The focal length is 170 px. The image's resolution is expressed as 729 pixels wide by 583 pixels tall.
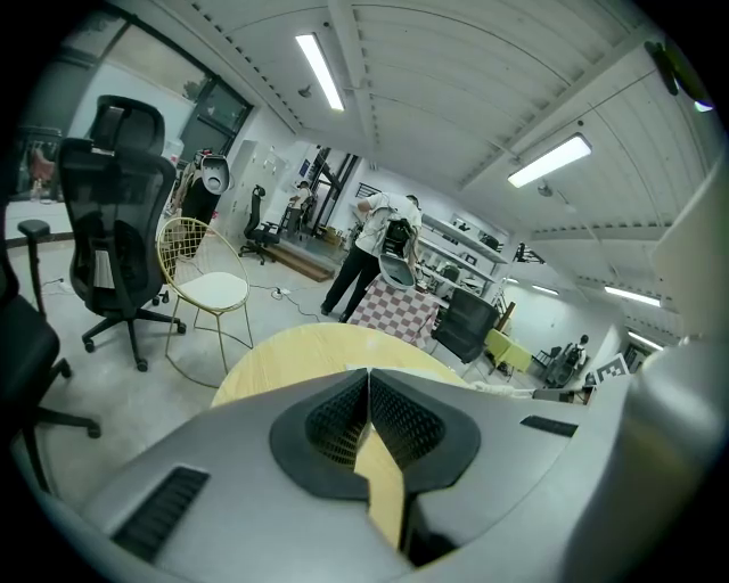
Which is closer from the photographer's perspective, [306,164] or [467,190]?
[467,190]

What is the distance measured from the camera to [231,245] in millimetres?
2572

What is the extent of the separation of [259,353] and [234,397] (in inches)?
3.57

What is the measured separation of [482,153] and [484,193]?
3.710 feet

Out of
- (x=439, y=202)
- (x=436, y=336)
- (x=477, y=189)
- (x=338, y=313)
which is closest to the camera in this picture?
(x=436, y=336)

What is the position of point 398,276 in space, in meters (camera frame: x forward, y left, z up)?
(1.478, -0.284, 0.103)

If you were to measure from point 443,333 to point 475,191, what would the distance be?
3.106 metres

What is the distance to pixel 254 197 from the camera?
88.68 inches

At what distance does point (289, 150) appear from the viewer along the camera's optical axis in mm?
3337

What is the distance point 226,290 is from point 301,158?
4.818m

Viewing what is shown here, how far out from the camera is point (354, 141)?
3.086 m

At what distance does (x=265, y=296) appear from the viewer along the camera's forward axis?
1768 mm

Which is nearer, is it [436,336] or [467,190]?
[436,336]

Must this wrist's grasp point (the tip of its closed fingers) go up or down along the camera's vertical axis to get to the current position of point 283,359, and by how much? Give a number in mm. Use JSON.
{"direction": "down", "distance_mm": 67}

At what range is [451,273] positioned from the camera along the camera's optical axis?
2917 millimetres

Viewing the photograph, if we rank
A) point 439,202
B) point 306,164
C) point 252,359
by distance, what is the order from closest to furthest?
point 252,359 → point 306,164 → point 439,202

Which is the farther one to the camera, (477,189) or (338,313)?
(477,189)

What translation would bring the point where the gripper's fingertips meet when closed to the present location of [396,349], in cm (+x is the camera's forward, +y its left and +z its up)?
(36.2, -8.2, -12.1)

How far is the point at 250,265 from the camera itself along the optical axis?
225.0 centimetres

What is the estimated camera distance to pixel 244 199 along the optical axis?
100.19 inches

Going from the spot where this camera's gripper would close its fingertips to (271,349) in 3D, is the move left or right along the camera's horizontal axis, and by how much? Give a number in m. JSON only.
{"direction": "left", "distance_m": 0.170}

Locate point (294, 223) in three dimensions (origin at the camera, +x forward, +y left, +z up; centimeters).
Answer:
(393.6, 175.1, 158.8)

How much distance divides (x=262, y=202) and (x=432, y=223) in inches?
133.59

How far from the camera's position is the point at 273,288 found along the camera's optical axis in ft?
6.620

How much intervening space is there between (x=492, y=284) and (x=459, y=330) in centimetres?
244.3

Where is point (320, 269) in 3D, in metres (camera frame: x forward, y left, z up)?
(3.252, 0.863, 0.360)

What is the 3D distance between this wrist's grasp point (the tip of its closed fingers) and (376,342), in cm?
36.3
